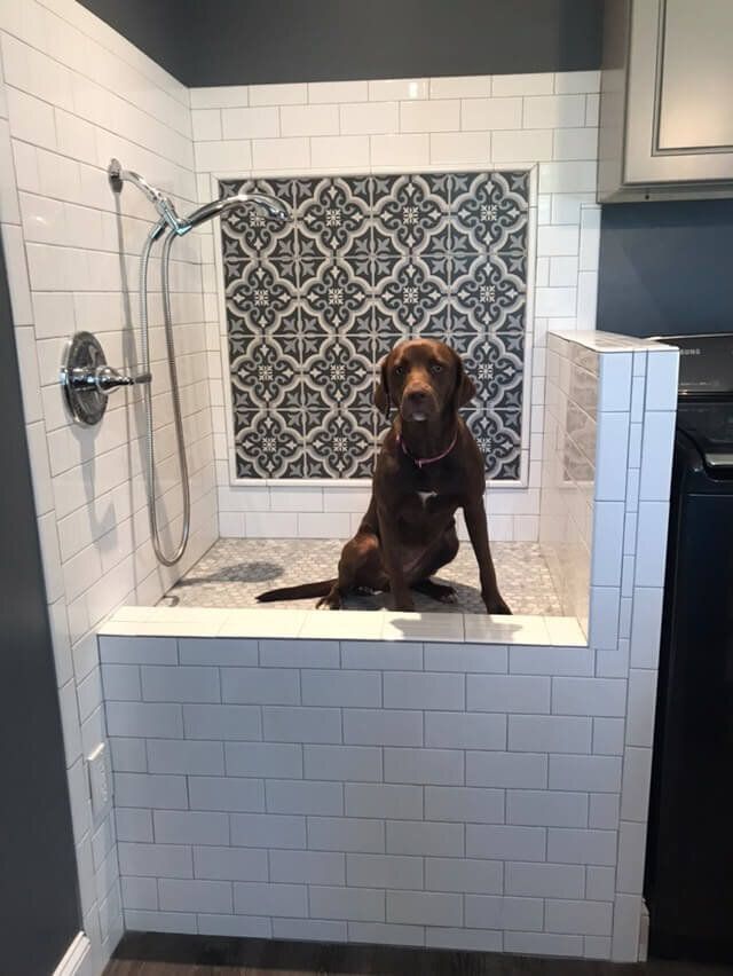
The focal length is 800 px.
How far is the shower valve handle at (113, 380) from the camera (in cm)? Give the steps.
Endpoints: (64, 379), (151, 379)
Physical size ~ 17.2 cm
Size in the image = 151 - 64 = 87 px
Distance from the camera = focal length * physical size / size in the image = 800 * 17.2 / 87 = 158.2 cm
